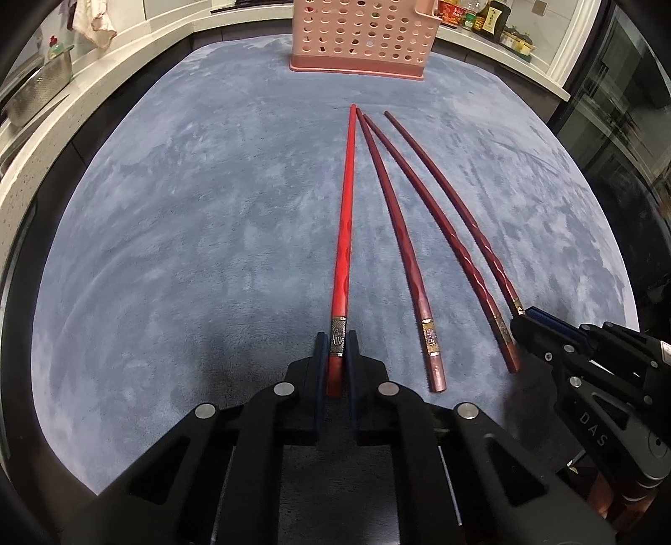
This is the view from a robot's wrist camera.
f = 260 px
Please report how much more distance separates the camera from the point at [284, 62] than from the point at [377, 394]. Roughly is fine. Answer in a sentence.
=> That's about 19 cm.
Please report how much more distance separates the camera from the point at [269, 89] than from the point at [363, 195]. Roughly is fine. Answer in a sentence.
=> That's about 6 cm.
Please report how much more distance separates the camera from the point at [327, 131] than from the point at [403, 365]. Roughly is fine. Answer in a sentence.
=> That's about 7 cm.
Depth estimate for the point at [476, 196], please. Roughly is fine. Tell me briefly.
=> Looks like 18 cm.
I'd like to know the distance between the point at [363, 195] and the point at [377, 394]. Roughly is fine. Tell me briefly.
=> Roughly 13 cm.
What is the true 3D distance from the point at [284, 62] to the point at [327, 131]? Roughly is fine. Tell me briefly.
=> Close to 20 cm.
